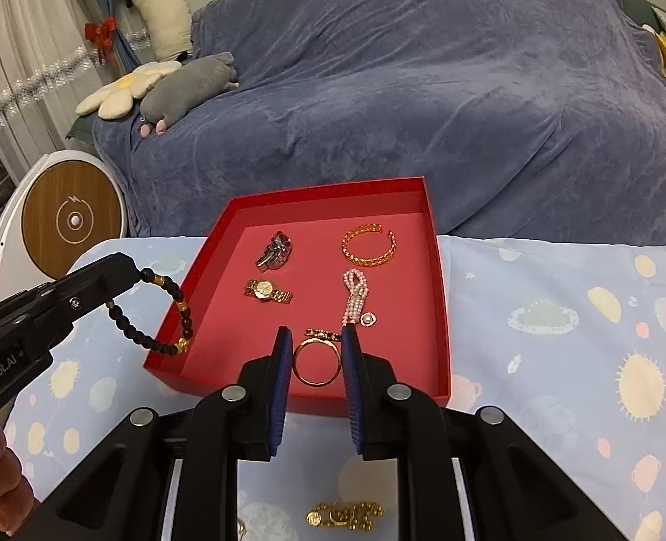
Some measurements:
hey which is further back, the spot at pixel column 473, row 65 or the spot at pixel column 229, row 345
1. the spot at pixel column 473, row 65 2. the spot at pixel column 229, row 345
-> 1. the spot at pixel column 473, row 65
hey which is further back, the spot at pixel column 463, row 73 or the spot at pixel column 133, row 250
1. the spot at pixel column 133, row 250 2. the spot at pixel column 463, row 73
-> 2. the spot at pixel column 463, row 73
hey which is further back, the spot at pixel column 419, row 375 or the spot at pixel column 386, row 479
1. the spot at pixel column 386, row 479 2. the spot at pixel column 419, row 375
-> 2. the spot at pixel column 419, row 375
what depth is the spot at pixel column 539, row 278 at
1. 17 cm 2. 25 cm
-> 2. 25 cm
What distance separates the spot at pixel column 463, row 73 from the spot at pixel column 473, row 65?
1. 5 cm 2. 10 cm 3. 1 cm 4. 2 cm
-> 2. 10 cm
